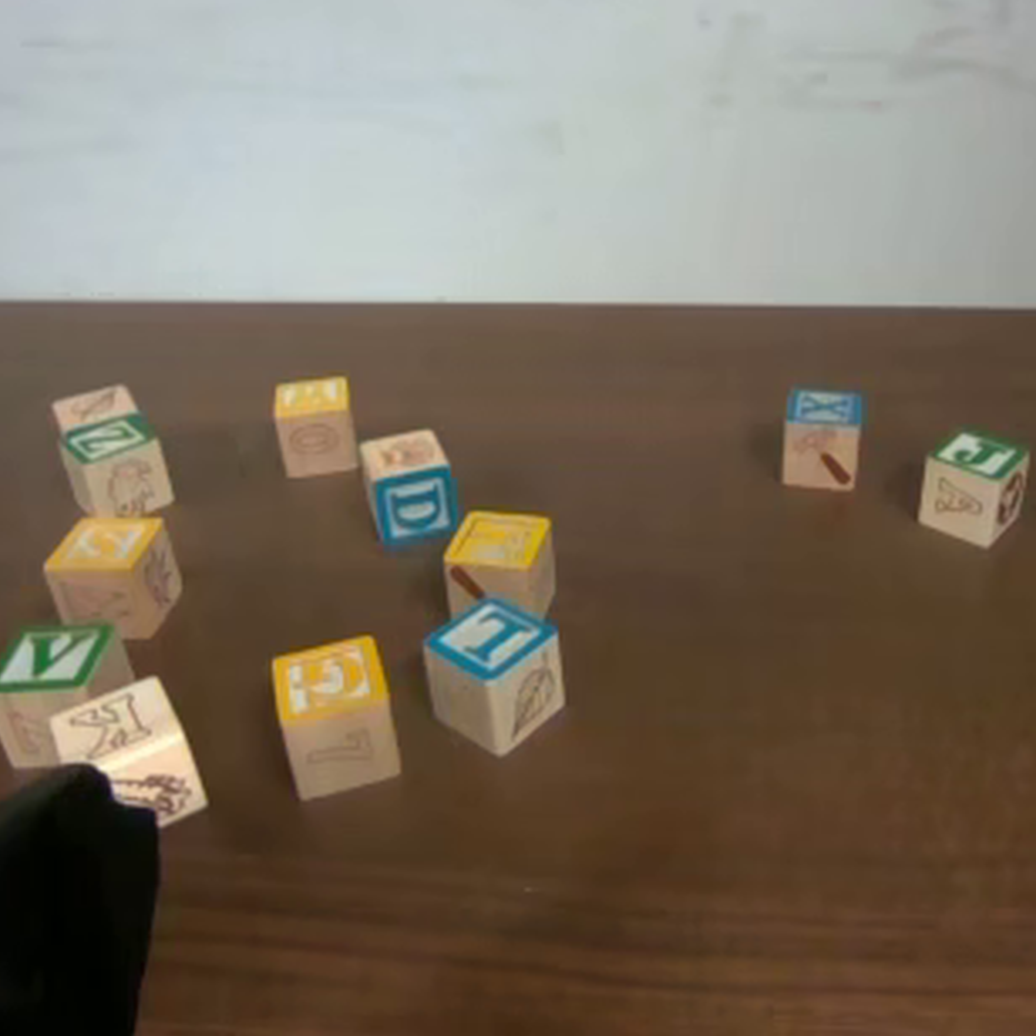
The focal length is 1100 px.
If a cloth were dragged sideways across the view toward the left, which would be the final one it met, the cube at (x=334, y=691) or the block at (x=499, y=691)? The cube
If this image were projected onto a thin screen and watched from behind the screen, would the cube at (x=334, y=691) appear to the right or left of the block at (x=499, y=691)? Right
